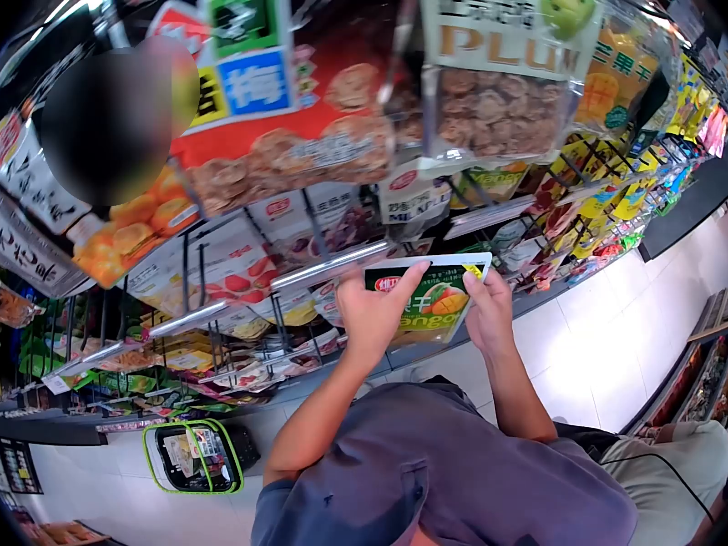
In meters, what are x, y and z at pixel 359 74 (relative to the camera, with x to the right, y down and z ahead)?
(-0.003, -0.107, 0.123)

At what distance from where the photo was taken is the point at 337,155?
0.169m

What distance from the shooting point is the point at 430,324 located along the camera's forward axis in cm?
40.7

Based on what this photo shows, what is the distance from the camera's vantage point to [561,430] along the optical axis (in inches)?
30.72

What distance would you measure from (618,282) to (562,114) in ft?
7.126

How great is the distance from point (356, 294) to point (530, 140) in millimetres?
237

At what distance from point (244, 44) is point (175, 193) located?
4.77 inches

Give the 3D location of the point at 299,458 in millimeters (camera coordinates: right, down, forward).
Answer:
(-88, 250, 310)

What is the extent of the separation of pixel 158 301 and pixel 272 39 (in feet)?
1.665

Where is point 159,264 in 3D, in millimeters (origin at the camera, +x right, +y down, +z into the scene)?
(-345, -14, 380)

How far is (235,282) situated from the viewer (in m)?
0.406

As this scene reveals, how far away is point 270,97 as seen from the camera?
0.119 meters

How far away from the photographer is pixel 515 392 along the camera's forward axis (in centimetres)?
33.8

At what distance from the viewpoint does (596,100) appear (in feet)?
0.616

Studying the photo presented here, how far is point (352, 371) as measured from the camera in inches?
12.67

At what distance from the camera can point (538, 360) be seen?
1501 mm

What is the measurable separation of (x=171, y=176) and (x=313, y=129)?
105 mm

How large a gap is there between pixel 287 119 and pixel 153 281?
0.416 metres
